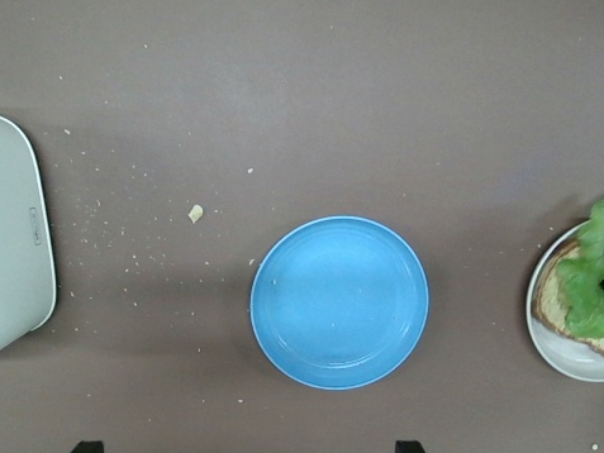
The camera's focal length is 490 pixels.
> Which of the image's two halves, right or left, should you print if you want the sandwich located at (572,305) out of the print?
left
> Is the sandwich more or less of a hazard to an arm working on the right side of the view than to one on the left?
more
